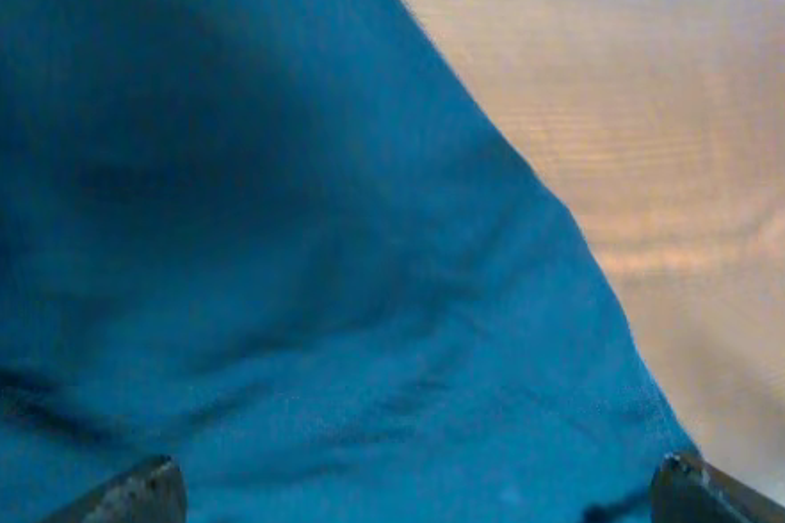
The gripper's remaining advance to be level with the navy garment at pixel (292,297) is 146 mm.
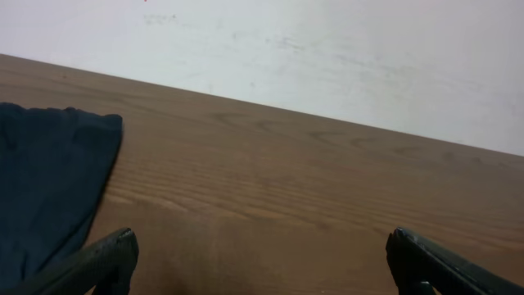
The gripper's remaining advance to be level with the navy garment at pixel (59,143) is 234 mm.
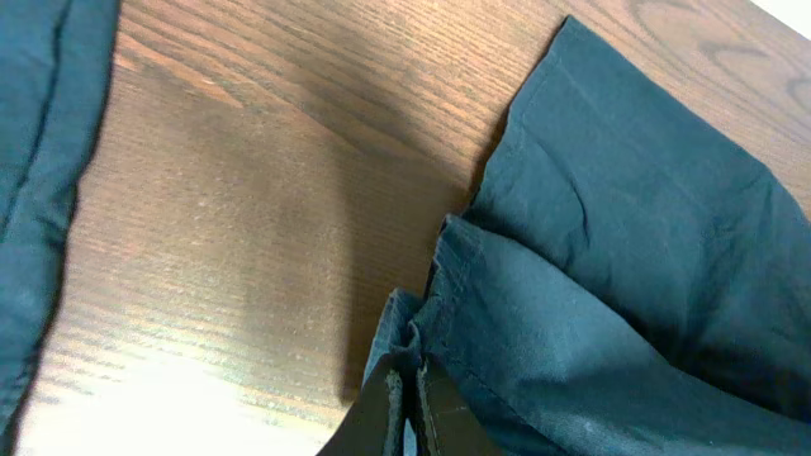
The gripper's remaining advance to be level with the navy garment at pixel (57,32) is 171 mm.
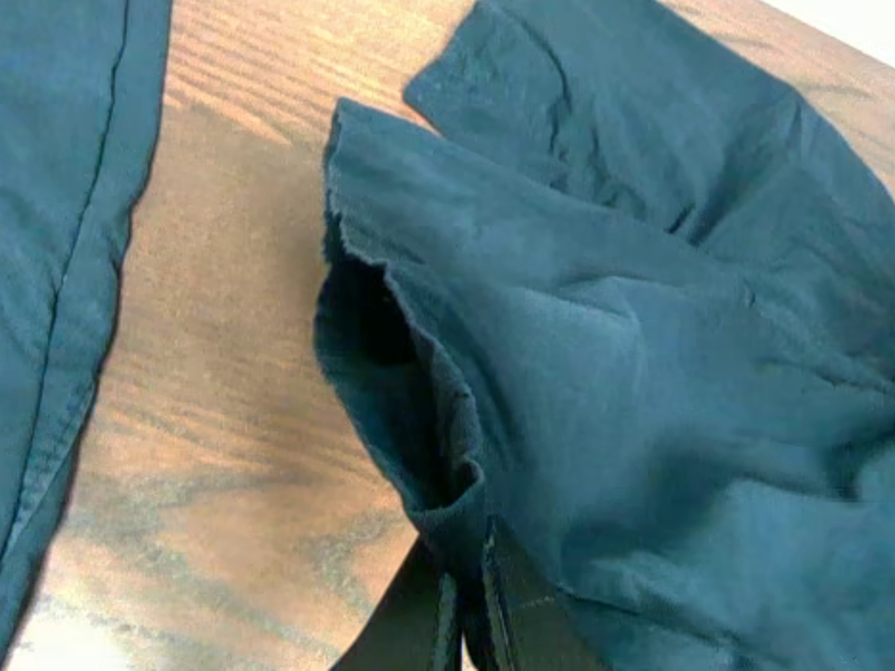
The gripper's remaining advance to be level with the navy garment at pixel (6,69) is 264 mm.
